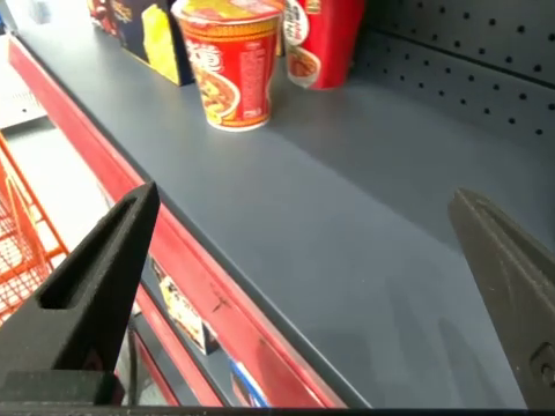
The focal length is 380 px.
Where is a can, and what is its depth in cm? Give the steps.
Pixel: (320, 21)
Edge pixels: (286, 44), (354, 44)
Apparent span = 354 - 286 = 68 px
Actual span: about 6.6 cm
Distance = focal length * actual span / apparent span = 380 * 6.6 / 68 = 36.9 cm
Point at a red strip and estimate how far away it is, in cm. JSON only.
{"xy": [253, 342], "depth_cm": 21.9}
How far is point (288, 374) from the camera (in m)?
0.202
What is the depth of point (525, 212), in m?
0.271
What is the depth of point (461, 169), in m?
0.303
